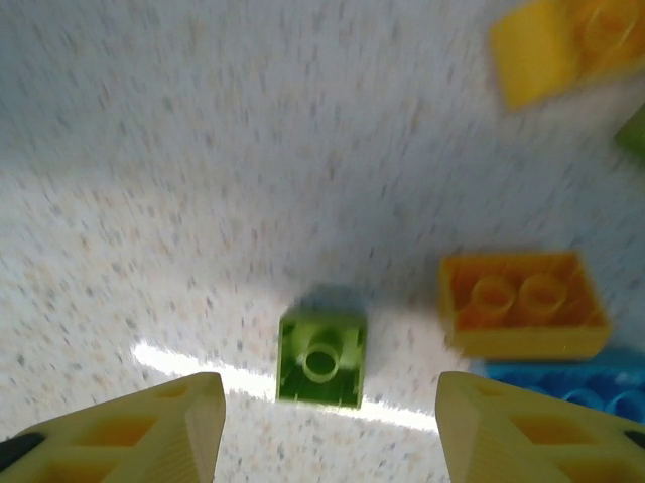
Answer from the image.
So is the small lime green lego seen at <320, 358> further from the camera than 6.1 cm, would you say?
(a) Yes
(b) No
(a) Yes
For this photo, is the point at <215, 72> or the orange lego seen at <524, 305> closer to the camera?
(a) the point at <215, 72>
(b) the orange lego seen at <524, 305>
(b) the orange lego seen at <524, 305>
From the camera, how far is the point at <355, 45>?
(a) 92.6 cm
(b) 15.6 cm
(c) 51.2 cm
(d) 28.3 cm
(b) 15.6 cm
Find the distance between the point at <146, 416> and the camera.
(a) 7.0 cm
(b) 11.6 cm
(a) 7.0 cm
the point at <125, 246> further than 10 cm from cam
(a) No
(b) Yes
(b) Yes
